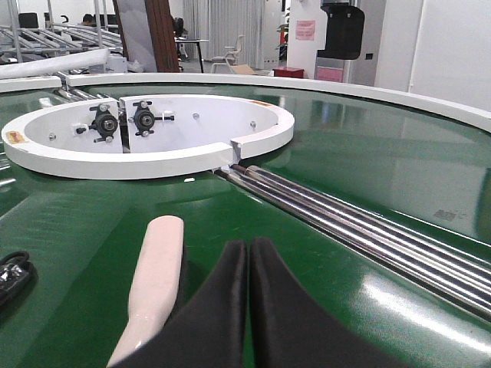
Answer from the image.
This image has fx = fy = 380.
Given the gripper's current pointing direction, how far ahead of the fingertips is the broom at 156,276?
~155 millimetres
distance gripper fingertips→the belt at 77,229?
~423 millimetres
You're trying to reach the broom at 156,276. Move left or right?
Left
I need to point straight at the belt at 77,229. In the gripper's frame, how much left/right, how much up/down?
Left: 212 millimetres, down: 172 millimetres
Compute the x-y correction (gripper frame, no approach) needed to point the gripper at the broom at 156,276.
Left: 71 millimetres, down: 119 millimetres
